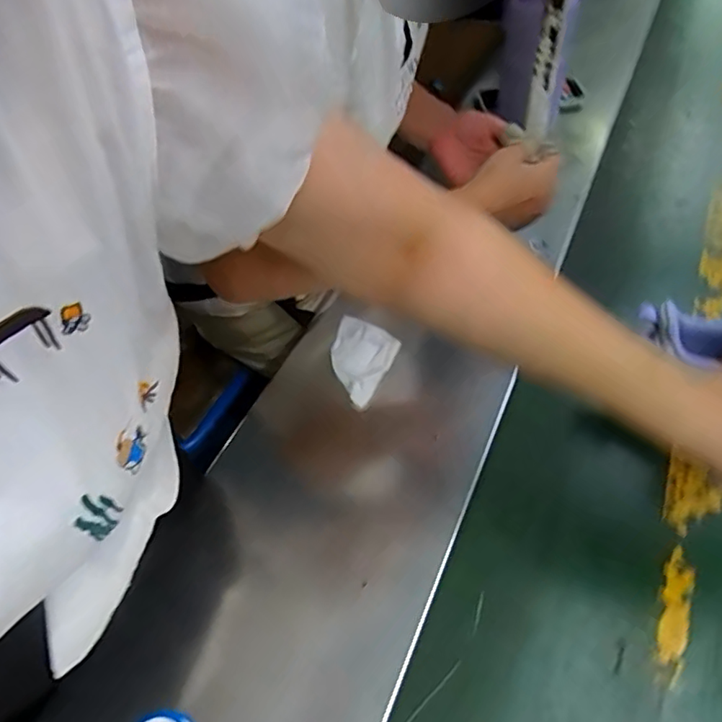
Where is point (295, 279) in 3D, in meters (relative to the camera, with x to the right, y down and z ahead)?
(-0.054, -0.067, 0.454)

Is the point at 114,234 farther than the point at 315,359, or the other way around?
the point at 315,359

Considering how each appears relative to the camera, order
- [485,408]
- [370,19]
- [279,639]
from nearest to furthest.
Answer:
[370,19] < [485,408] < [279,639]

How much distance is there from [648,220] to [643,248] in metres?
0.06

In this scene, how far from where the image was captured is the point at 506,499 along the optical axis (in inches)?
24.42

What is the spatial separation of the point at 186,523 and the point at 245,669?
235 mm

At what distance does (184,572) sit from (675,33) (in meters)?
1.36

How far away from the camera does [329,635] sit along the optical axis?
64.5 cm

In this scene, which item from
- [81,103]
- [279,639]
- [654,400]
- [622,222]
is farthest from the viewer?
[622,222]

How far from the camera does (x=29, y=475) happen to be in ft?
0.65

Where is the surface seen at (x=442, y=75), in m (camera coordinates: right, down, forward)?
(0.147, -0.512, 0.979)

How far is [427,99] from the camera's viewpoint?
2.247ft

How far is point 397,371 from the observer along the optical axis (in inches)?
25.77

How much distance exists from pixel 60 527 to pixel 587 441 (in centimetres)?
50.2

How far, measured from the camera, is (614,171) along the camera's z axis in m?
0.84

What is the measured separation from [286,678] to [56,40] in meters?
0.65

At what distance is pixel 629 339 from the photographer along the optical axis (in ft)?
1.11

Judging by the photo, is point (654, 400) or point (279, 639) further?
point (279, 639)

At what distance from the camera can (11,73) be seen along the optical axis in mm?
158

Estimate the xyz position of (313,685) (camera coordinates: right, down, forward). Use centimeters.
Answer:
(-5.4, 36.7, 61.7)

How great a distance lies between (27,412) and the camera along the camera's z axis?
0.633ft

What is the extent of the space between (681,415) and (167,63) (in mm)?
322
